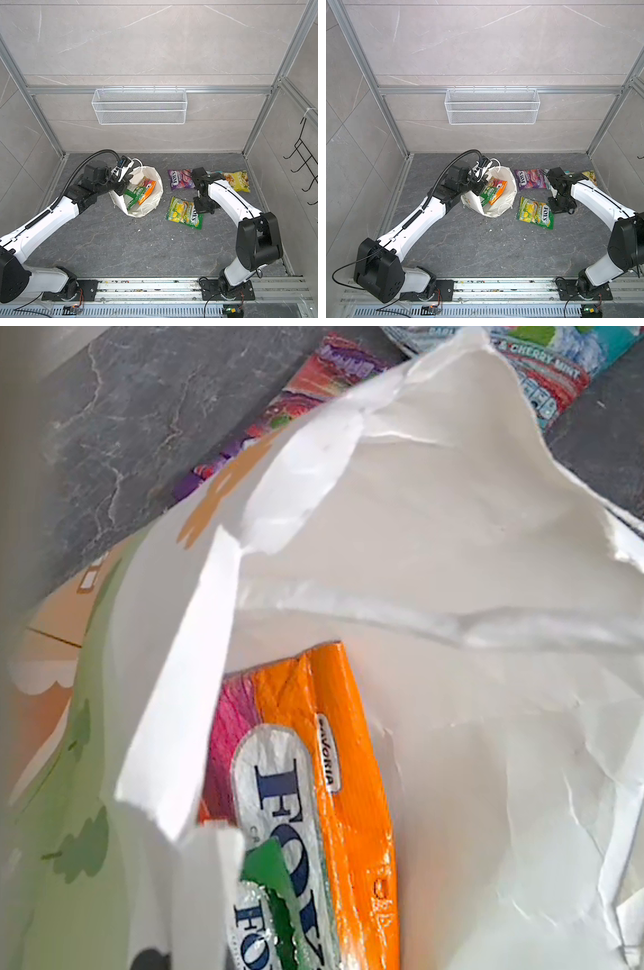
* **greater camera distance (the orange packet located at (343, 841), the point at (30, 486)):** The point at (30, 486)
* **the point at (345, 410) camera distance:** 130 mm
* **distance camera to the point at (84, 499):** 439 mm
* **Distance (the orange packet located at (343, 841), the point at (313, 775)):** 21 mm
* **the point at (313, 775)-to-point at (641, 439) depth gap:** 239 mm
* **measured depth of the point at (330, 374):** 453 mm
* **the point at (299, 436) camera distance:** 121 mm
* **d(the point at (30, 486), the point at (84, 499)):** 38 mm
